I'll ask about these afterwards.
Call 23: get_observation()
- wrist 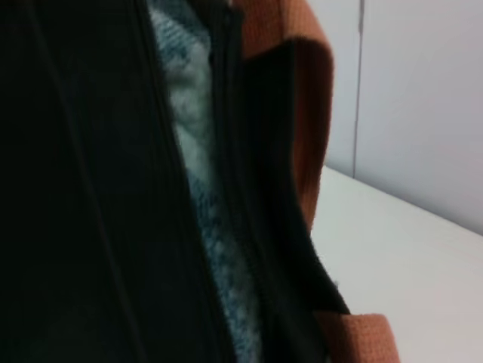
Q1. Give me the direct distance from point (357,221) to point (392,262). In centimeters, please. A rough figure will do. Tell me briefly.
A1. 7 centimeters

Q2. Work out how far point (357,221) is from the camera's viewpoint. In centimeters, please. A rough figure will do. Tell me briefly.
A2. The depth is 47 centimeters.

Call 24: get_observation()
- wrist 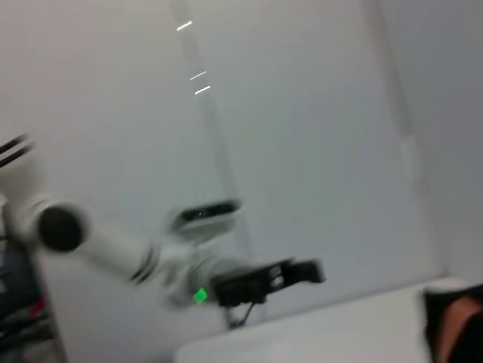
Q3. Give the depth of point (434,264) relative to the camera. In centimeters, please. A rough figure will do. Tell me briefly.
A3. Estimated at 101 centimeters.

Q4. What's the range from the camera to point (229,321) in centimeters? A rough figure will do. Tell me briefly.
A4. Looks like 95 centimeters.

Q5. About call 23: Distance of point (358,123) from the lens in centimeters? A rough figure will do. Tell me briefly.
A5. The depth is 55 centimeters.

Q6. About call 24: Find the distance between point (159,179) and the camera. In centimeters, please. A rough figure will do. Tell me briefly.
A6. About 91 centimeters.

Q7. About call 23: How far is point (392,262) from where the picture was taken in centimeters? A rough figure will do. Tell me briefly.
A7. 41 centimeters or so.

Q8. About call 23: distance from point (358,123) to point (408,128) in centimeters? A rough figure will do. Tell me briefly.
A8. My estimate is 7 centimeters.

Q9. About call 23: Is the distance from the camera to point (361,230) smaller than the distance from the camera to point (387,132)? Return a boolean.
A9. true

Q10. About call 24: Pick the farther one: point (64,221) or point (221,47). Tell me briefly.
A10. Point (221,47) lies farther out.

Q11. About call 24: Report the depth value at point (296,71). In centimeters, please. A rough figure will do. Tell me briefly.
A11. 95 centimeters, roughly.

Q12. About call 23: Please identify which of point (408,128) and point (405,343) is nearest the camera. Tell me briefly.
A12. Point (405,343), I think.

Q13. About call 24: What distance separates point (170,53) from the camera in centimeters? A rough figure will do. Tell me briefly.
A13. Depth: 91 centimeters.

